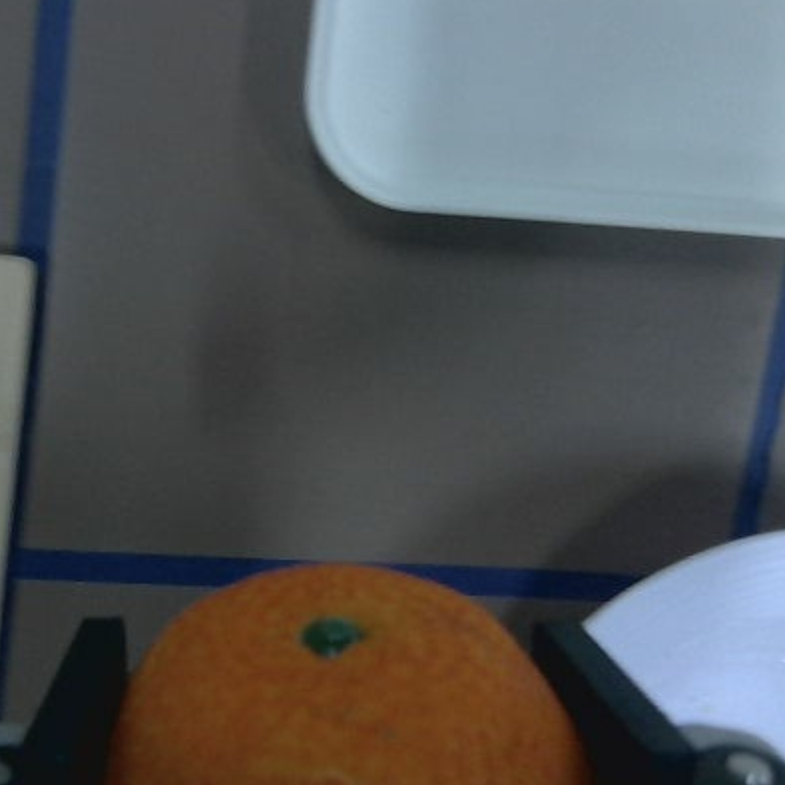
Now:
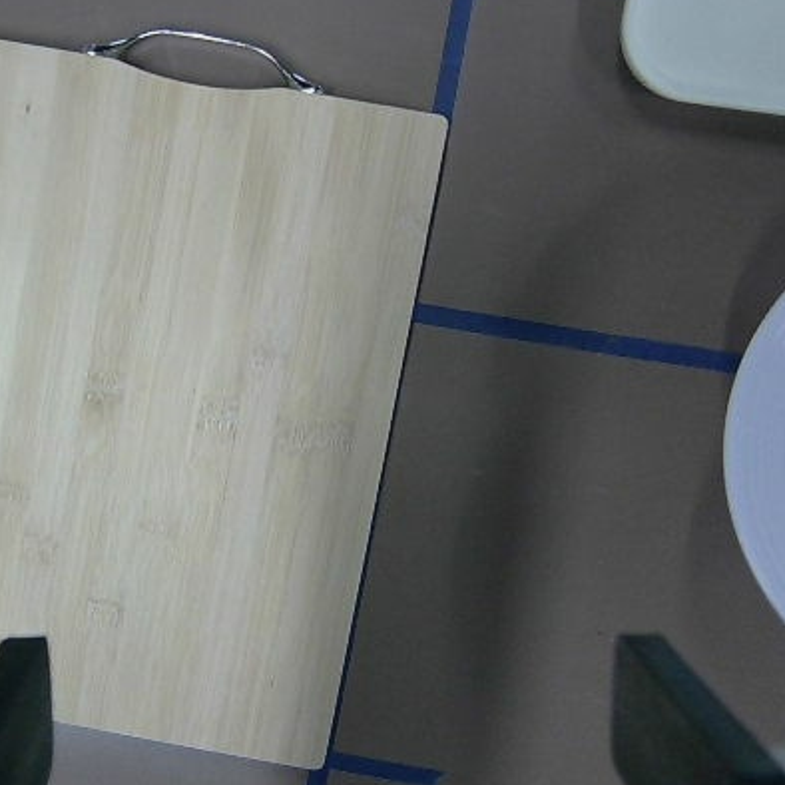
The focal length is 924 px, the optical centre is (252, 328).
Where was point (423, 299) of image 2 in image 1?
[27, 543]
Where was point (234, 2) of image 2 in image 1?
out of view
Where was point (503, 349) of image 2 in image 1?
[170, 608]
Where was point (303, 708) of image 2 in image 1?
out of view
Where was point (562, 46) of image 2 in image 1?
[211, 130]
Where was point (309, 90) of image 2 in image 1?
out of view
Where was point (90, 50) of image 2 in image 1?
out of view
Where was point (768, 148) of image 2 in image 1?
[537, 267]
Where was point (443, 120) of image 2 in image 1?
[25, 264]
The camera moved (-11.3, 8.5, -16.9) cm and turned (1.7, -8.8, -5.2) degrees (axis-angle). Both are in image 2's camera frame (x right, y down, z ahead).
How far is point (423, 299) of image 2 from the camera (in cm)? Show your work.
Same point in image 1: (27, 543)
Lens distortion: small
Corrected for the turn = (27, 543) rotated by (-1.7, 8.8, 5.2) degrees = (153, 551)
Disparity in x = 153 - 423 = -270 px
Pixels from centre = 153 - 252 = -99 px
Depth = (focal length * move right - pixels from centre * move ahead) / disparity = (924 * (-11.3) - (-99) * (-16.9)) / (-270) = (-10441.2 - 1673.1) / (-270) = -12114.3 / (-270) = 44.9 cm
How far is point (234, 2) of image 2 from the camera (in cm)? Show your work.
Same point in image 1: out of view, so can't triangulate
Depth ~ 44.5 cm
